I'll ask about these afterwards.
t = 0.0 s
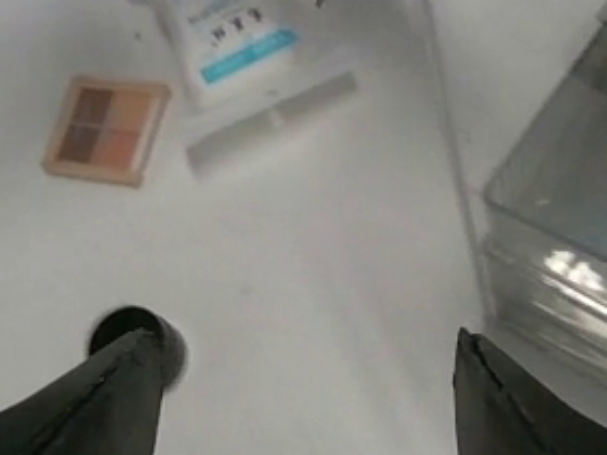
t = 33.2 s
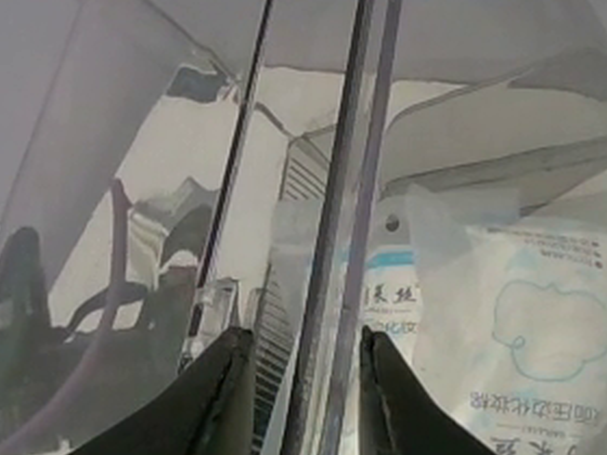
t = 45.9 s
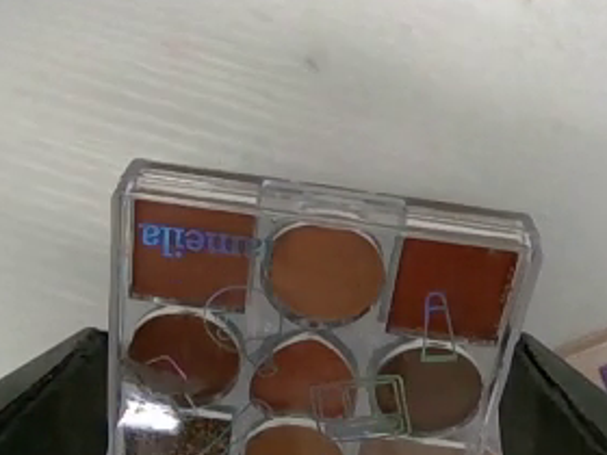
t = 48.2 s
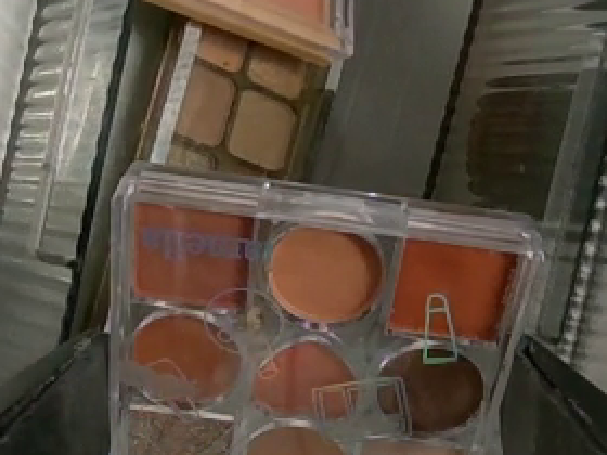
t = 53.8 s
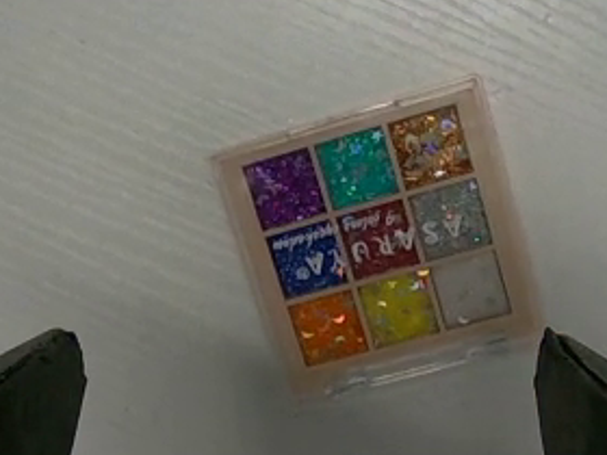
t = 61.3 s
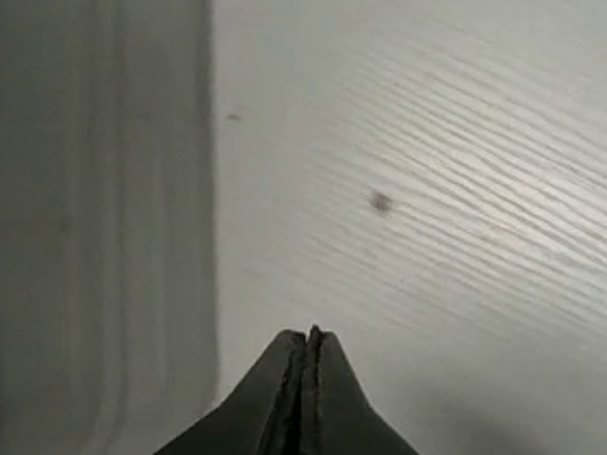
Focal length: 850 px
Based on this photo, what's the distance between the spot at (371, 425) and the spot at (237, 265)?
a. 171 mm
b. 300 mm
a
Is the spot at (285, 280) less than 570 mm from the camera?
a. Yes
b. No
a
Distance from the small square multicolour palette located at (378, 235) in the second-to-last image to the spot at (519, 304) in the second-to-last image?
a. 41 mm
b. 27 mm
a
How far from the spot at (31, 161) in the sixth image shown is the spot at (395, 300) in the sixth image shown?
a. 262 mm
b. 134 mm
b
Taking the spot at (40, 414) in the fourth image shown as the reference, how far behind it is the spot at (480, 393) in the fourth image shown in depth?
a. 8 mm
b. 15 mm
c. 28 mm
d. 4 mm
c
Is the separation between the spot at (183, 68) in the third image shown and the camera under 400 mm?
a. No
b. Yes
b
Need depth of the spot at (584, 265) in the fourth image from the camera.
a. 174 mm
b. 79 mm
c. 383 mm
a
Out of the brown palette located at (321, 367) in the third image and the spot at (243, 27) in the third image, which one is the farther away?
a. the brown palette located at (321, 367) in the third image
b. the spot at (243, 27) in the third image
b
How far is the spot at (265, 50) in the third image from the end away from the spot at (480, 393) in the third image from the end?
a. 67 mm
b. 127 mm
b
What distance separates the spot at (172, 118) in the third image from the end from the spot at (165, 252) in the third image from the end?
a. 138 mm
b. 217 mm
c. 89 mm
c
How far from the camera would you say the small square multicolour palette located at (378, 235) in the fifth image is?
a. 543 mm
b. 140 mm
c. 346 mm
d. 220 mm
d
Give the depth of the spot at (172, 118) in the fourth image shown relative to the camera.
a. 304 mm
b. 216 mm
b
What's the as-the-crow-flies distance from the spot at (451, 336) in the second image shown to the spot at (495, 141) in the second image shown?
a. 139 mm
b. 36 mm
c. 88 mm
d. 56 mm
c
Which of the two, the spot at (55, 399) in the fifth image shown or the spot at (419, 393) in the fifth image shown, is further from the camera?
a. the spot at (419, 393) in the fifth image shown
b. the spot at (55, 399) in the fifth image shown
a
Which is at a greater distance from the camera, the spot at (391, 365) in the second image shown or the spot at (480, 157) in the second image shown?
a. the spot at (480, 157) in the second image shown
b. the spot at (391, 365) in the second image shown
a
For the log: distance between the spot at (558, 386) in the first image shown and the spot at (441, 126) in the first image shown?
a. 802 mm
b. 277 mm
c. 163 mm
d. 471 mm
c
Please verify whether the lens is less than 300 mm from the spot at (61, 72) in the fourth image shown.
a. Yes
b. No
a
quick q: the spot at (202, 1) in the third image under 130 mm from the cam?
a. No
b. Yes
a
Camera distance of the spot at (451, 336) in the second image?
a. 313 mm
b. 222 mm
a
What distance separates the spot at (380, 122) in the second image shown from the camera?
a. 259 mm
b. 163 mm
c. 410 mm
b
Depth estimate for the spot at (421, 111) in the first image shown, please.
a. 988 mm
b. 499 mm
b
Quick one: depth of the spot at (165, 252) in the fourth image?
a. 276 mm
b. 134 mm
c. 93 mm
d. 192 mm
b
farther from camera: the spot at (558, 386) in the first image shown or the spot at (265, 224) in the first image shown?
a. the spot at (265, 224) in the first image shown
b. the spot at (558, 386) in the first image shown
a
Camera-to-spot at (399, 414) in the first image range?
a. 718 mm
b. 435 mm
b
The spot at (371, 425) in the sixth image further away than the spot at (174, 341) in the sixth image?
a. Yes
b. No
b
